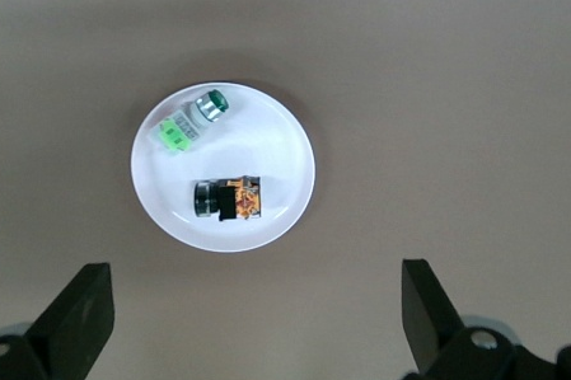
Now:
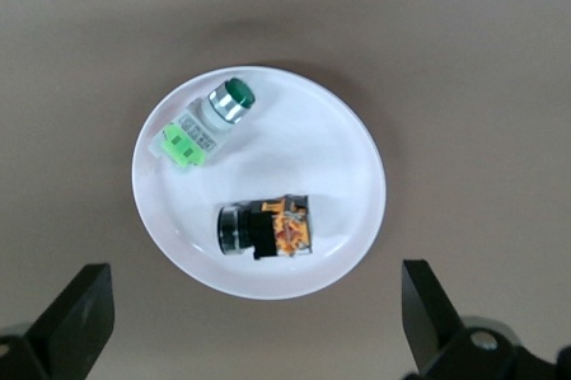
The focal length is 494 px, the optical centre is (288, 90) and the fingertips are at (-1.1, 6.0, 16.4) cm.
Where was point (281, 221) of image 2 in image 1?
[240, 193]
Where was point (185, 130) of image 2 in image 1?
[177, 124]
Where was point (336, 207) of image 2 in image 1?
[279, 186]
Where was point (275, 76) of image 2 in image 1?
[243, 90]
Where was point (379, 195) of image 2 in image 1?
[310, 179]
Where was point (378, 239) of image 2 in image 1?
[307, 210]
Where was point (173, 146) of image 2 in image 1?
[167, 136]
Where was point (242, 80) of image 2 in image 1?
[220, 92]
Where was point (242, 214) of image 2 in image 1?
[212, 188]
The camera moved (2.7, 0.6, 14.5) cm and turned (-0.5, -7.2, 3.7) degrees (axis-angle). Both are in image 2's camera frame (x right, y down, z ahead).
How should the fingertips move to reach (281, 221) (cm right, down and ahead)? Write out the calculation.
Same point in image 1: (240, 193)
Lens distortion: small
With the camera's turn undone = (240, 193) rotated by (0.5, 7.2, -3.7) degrees = (309, 189)
Parallax in y = 189 - 221 = -32 px
Pixels from centre = 189 - 90 = 99 px
Depth = (focal length * move down - pixels from centre * move ahead) / parallax = (494 * 0.6 - 99 * 14.5) / (-32) = (296.4 - 1435.5) / (-32) = -1139.1 / (-32) = 35.6 cm
Right of the camera = (x - centre x) * depth / focal length = (281 - 288) * 35.6 / 494 = -0.5 cm
Down from the camera = (y - centre y) * depth / focal length = (221 - 90) * 35.6 / 494 = 9.4 cm
Offset = (right, down, depth) - fingertips = (-0.5, 9.4, 35.6) - (-1.1, 6.0, 16.4) = (0.6, 3.4, 19.2) cm
Between the fingers? no
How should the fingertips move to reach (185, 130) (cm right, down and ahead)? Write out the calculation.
Same point in image 1: (177, 124)
Lens distortion: small
With the camera's turn undone = (177, 124) rotated by (0.5, 7.2, -3.7) degrees = (243, 124)
Parallax in x = 243 - 185 = 58 px
Pixels from centre = 243 - 288 = -45 px
Depth = (focal length * move right - pixels from centre * move ahead) / parallax = (494 * 2.7 - (-45) * 14.5) / 58 = (1333.8 - (-652.5)) / 58 = 1986.3 / 58 = 34.2 cm
Right of the camera = (x - centre x) * depth / focal length = (185 - 288) * 34.2 / 494 = -7.1 cm
Down from the camera = (y - centre y) * depth / focal length = (130 - 90) * 34.2 / 494 = 2.8 cm
Offset = (right, down, depth) - fingertips = (-7.1, 2.8, 34.2) - (-1.1, 6.0, 16.4) = (-6.0, -3.2, 17.8) cm
Between the fingers? no
